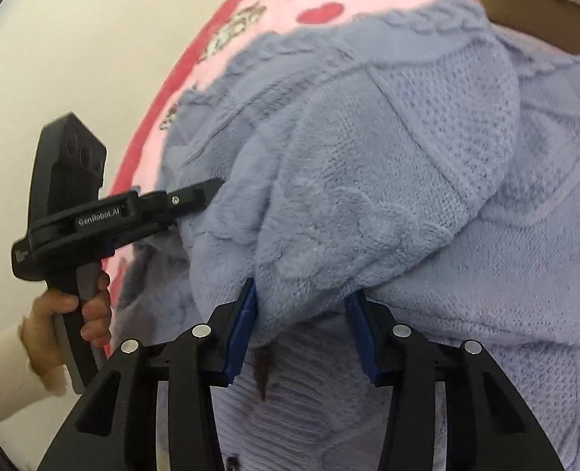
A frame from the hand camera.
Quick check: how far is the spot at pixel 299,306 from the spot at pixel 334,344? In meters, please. 0.039 metres
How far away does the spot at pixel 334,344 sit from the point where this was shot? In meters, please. 0.129 metres
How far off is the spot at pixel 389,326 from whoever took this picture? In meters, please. 0.087 metres
